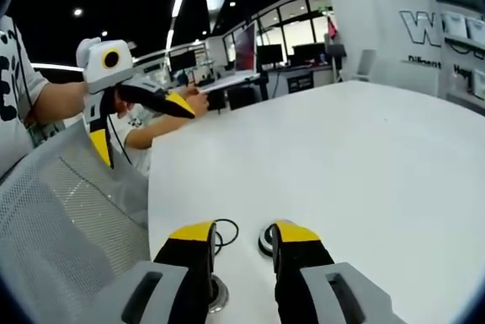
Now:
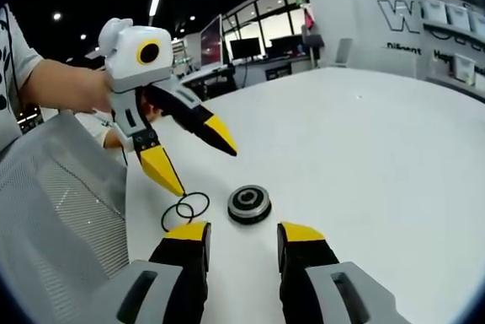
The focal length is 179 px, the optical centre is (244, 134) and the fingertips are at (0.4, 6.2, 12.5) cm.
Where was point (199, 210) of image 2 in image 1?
[228, 239]
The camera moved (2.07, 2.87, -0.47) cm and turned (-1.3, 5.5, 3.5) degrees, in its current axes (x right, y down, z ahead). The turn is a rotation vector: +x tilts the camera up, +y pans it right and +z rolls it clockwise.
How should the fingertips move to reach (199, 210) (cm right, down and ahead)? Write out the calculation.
Same point in image 1: (228, 239)
Lens distortion: too large to triangulate
Estimated depth: about 18.5 cm
Right of the camera: about -5.1 cm
Down from the camera: about 8.6 cm
From the fingertips = (right, down, depth) - fingertips = (-5.1, 8.6, 18.5) - (0.4, 6.2, 12.5) = (-5.5, 2.4, 6.0) cm
If I closed now, would that point be between the fingertips? no
